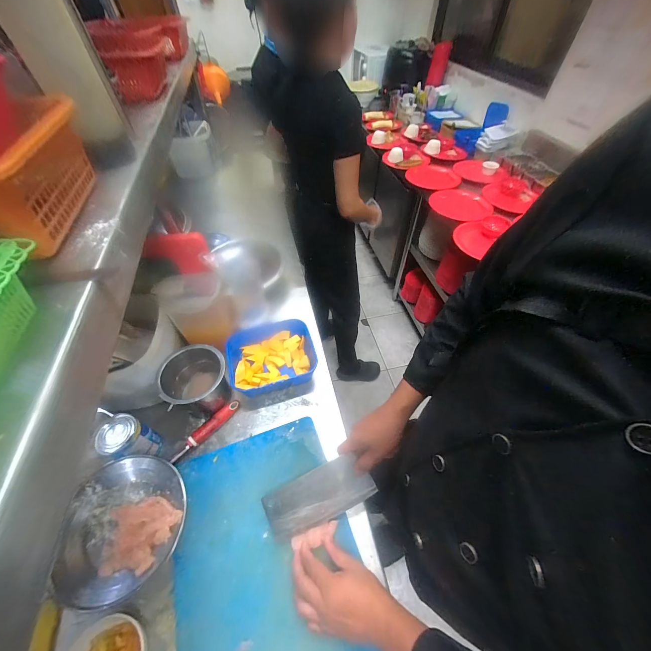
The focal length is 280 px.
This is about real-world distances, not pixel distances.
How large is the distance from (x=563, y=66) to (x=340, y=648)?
5.781 feet

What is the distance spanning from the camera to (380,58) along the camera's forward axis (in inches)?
77.19

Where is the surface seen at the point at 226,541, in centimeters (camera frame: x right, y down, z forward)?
(-17.1, 37.4, 48.8)

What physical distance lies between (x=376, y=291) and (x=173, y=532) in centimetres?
186.8

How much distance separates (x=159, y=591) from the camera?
0.465 metres

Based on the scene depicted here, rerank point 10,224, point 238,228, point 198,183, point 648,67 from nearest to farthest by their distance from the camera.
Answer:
point 10,224
point 648,67
point 198,183
point 238,228

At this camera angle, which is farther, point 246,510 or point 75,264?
point 246,510

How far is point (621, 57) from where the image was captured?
842 mm

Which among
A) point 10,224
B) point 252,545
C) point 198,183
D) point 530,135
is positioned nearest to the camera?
point 10,224

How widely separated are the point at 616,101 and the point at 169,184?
70.11 inches

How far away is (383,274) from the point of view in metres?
2.239

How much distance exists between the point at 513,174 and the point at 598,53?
384 mm

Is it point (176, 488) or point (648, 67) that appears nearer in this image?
point (176, 488)

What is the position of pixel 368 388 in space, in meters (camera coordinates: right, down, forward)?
(0.247, 0.357, 1.600)

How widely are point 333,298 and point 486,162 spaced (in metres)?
0.956

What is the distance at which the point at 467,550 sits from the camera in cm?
27.9

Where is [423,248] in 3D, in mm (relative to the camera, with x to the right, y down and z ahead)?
(479, -381, 1370)

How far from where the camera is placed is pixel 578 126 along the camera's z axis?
1003 mm

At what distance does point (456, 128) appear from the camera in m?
1.450

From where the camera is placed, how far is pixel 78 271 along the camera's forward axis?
0.273m

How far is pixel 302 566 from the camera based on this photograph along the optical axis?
43.8 centimetres

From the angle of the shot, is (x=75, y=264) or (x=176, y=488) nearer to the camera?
(x=75, y=264)

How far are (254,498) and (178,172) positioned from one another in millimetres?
1428
